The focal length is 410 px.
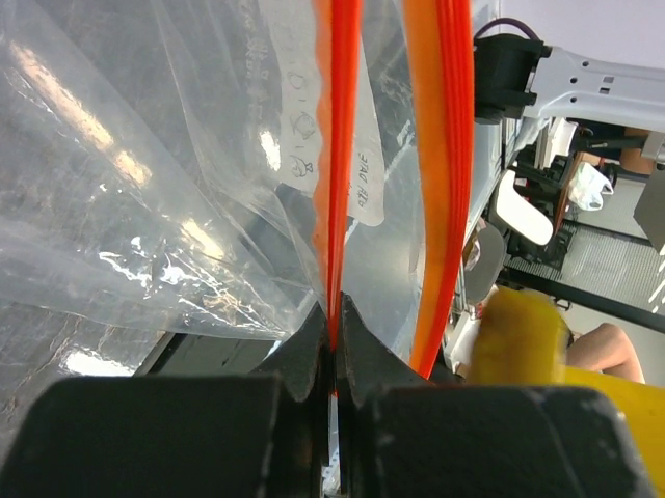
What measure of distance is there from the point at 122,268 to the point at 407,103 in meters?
0.390

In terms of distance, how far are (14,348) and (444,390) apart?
0.281 meters

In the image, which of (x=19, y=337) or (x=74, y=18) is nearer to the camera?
(x=74, y=18)

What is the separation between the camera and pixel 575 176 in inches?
113.32

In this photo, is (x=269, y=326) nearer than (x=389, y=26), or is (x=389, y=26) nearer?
(x=269, y=326)

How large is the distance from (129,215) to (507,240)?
3932mm

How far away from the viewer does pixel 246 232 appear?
327mm

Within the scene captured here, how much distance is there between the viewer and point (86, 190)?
0.237m

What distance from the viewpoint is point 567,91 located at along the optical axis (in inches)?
15.96

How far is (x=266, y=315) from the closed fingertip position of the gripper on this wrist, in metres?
0.255

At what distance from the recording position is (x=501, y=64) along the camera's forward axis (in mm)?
428

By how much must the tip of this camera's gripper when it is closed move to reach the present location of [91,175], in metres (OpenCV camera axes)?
(-0.143, -0.063, 0.088)

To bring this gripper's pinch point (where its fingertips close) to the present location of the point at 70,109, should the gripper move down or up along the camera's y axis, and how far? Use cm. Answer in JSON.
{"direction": "up", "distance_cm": 9.5}

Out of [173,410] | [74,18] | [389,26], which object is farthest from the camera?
[389,26]

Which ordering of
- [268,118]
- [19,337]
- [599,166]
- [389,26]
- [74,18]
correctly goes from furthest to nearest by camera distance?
[599,166]
[389,26]
[268,118]
[19,337]
[74,18]

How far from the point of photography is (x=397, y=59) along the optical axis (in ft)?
1.533

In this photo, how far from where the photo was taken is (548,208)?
3310 millimetres

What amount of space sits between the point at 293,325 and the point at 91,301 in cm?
20.5

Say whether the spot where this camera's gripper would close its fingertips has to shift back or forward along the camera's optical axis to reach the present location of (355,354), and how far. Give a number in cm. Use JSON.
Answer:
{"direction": "back", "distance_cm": 5.8}

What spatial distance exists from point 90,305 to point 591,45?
0.795 metres

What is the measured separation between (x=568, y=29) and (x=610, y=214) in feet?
12.104

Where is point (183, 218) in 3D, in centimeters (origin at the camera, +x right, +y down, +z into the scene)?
(-10.9, -2.3, 28.6)

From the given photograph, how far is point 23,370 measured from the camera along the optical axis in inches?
9.40

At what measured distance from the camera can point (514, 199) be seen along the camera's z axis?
2.997 m

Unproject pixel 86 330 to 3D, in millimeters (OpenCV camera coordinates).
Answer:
(-164, 52, 264)

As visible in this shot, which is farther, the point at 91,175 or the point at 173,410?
the point at 91,175

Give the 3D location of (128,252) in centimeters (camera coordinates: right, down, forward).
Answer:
(-14.0, 0.1, 27.0)
